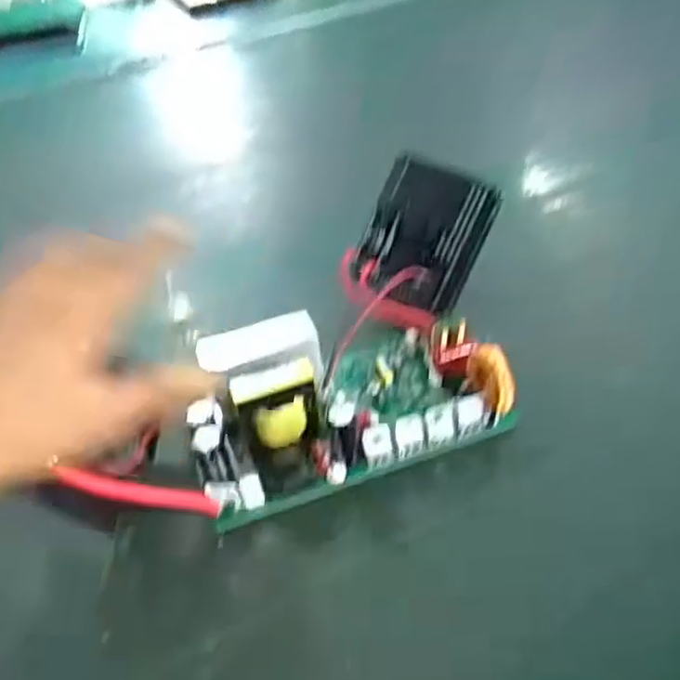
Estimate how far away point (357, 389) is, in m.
0.38
